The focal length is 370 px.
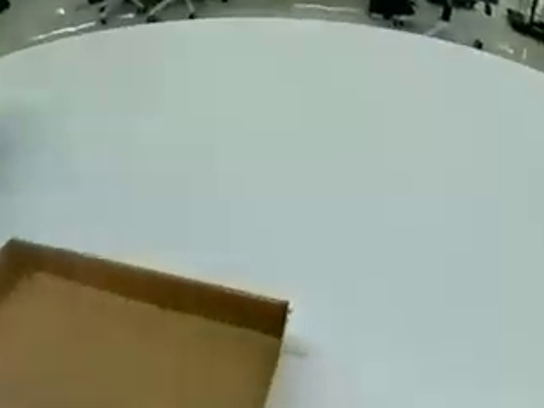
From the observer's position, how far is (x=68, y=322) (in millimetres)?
288

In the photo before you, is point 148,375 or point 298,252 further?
point 298,252

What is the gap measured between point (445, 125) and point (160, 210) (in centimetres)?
40.9

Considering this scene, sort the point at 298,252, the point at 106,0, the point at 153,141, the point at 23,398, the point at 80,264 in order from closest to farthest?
1. the point at 23,398
2. the point at 80,264
3. the point at 298,252
4. the point at 153,141
5. the point at 106,0

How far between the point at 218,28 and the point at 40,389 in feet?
2.272

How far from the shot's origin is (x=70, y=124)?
55.3 centimetres

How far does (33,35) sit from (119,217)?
3634 mm

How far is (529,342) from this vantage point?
0.303m

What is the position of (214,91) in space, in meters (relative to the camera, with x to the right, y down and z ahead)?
(-0.085, -0.179, 0.554)

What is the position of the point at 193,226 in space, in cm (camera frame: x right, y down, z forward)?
(-8.8, 2.5, 40.8)

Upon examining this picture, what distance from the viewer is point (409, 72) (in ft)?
1.851

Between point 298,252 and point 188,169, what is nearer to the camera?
point 298,252

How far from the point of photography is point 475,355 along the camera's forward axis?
304 mm

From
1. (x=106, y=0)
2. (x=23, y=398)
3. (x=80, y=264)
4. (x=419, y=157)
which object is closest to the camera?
(x=23, y=398)

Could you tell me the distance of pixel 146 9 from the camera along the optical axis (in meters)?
2.562

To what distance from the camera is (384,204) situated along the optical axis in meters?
0.411

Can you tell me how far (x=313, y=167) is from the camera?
0.447m

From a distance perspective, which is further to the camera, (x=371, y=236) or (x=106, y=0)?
(x=106, y=0)

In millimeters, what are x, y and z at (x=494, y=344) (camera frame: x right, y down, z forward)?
(234, 130, 307)

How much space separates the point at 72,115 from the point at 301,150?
407 mm

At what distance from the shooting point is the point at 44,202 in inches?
17.89

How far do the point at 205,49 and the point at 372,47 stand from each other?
0.302m

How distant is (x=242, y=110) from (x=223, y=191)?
0.150 meters
